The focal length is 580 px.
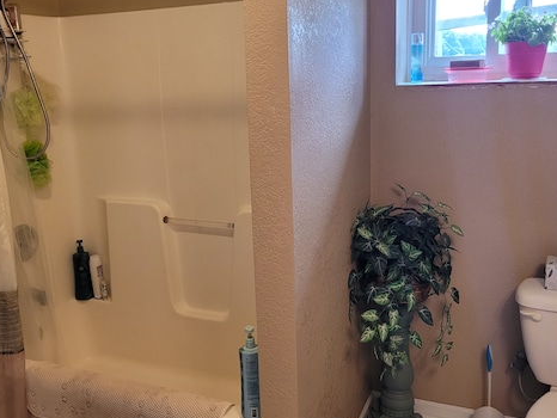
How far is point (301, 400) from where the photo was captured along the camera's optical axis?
1666 mm

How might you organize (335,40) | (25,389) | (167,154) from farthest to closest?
(167,154)
(25,389)
(335,40)

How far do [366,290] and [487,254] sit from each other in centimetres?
50

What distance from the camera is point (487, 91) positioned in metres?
2.04

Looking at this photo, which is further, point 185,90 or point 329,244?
point 185,90

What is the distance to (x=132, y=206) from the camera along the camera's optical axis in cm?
260

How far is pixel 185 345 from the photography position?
2.60m

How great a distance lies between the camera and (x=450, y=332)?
228 centimetres

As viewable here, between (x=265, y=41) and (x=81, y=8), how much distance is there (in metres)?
1.47

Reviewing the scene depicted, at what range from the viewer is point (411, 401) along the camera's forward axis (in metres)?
2.28

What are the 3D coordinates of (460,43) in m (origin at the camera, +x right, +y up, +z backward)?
(0.71, 0.65, -2.25)

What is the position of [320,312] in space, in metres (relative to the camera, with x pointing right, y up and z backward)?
(0.13, -0.32, -1.79)

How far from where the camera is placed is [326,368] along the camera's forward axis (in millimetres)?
1889

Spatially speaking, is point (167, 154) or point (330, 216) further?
point (167, 154)

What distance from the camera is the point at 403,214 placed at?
2.08 metres

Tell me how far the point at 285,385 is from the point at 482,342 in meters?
0.98

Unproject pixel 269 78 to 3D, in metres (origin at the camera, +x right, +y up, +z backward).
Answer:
(-0.02, 0.33, -1.45)

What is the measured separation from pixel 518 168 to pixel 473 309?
566 millimetres

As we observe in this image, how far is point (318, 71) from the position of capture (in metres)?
1.65

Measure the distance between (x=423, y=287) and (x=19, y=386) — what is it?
1.49m

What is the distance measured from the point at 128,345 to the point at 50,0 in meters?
1.61

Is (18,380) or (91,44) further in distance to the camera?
(91,44)

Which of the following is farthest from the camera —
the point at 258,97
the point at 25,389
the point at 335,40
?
the point at 25,389
